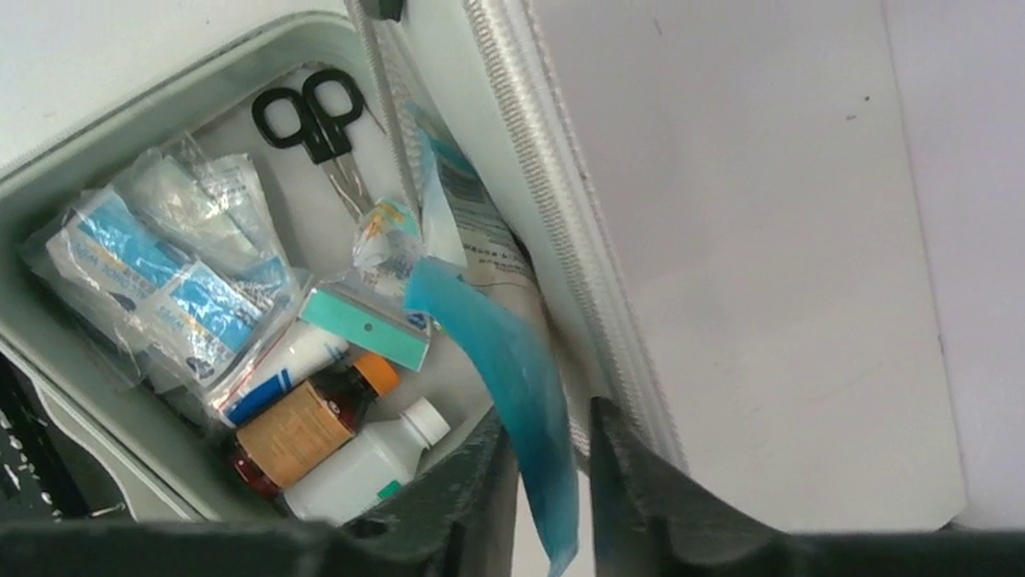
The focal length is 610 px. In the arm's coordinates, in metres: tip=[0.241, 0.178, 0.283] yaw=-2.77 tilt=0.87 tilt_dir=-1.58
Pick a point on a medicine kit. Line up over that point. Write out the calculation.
Medicine kit: at (312, 217)
Going straight down, the gripper lands at: (553, 408)
Gap right in the picture ≈ -0.045 m
Gap up in the picture ≈ 0.070 m
Picture right, in the arm's axes = (cos(yaw), sin(yaw)) = (cos(-2.77), sin(-2.77)) = (-0.932, -0.363)
Picture up, in the arm's axes = (-sin(yaw), cos(yaw)) = (0.363, -0.932)
Move = gap right · picture right + gap up · picture up = -0.045 · (-0.932, -0.363) + 0.070 · (0.363, -0.932) = (0.067, -0.049) m
Target = tip + move = (0.241, 0.178) + (0.067, -0.049) = (0.308, 0.129) m
Length of the move = √(0.067² + (-0.049)²) = 0.083 m
Lined up to begin with (within 0.02 m)? 0.083 ≥ 0.02, so no
